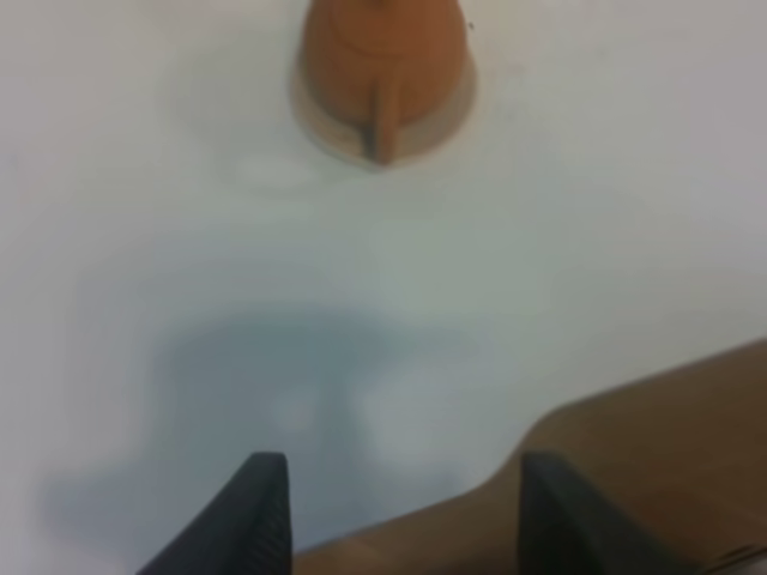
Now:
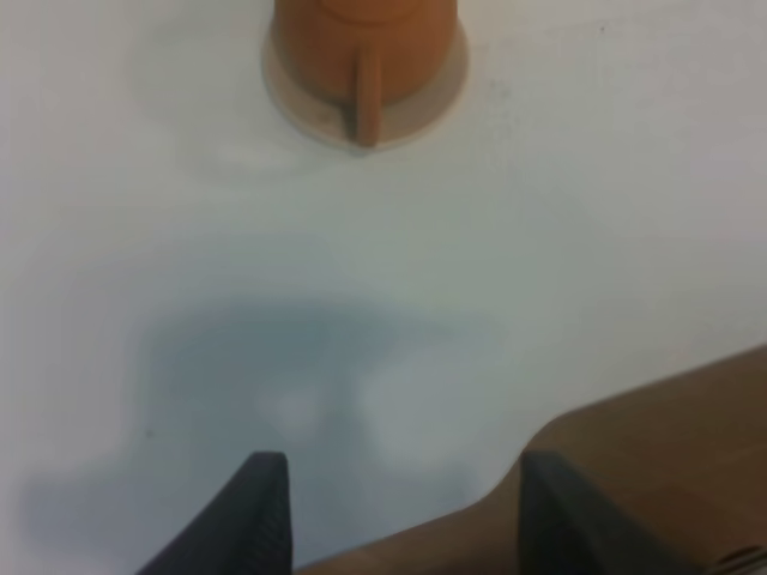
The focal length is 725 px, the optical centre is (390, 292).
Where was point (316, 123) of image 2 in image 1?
[337, 143]
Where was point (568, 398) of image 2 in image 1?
[565, 396]
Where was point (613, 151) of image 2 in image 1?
[610, 170]
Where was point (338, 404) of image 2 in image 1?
[355, 399]
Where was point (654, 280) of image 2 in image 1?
[646, 289]
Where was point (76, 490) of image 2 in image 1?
[118, 473]
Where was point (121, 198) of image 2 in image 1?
[160, 209]
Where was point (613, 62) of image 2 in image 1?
[611, 88]
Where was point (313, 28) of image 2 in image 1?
[336, 58]
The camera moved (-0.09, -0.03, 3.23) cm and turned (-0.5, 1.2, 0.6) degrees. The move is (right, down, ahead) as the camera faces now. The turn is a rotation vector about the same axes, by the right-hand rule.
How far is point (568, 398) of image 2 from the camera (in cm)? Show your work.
Match in image 1: (565, 396)
Lens distortion: small
With the camera's turn undone = (565, 396) rotated by (0.5, -1.2, -0.6) degrees = (550, 387)
Parallax in x = 550 − 568 = -18 px
Pixels from centre = 550 − 390 = 160 px
Depth = (focal length × move right − pixels from centre × move ahead) / parallax = (725 × (-0.09) − 160 × 3.23) / (-18) = (-65.25 − 516.8) / (-18) = -582.05 / (-18) = 32.3 cm
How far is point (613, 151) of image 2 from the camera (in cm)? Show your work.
Match in image 1: (610, 170)
Lens distortion: small
With the camera's turn undone = (610, 170) rotated by (0.5, -1.2, -0.6) degrees = (593, 162)
Parallax in x = 593 − 613 = -20 px
Pixels from centre = 593 − 390 = 203 px
Depth = (focal length × move right − pixels from centre × move ahead) / parallax = (725 × (-0.09) − 203 × 3.23) / (-20) = (-65.25 − 655.69) / (-20) = -720.94 / (-20) = 36.0 cm
